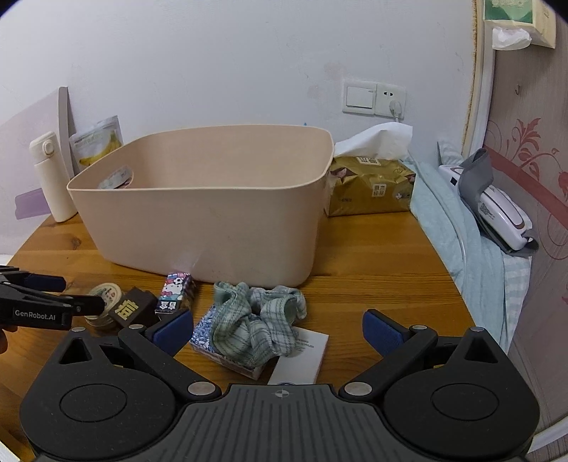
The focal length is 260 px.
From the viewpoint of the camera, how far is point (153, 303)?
217 mm

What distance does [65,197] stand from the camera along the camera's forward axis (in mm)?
381

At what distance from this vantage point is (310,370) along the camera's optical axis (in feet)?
0.598

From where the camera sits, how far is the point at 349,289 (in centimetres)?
26.4

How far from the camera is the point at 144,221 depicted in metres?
0.215

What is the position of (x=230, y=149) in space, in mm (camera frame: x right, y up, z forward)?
(-76, 148, 365)

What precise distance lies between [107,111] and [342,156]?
667 millimetres

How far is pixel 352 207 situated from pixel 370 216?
3.4 centimetres

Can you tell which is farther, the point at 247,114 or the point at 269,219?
the point at 247,114

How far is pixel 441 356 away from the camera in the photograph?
7.8 centimetres

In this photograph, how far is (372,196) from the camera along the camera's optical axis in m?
0.348

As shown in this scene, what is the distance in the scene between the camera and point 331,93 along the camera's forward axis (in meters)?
0.567

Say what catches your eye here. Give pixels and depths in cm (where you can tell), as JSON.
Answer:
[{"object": "gold tissue pack", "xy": [371, 185], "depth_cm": 33.7}, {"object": "white card", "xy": [302, 355], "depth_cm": 19.2}, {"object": "blue-patterned box", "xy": [204, 333]}, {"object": "green checked cloth", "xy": [259, 320], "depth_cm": 18.3}]

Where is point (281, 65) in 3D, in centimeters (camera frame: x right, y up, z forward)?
(-0.1, 44.0, 52.2)

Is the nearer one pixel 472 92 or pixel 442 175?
pixel 442 175

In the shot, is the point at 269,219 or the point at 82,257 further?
the point at 82,257

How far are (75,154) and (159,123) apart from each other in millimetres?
267

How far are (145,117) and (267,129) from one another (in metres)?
0.471
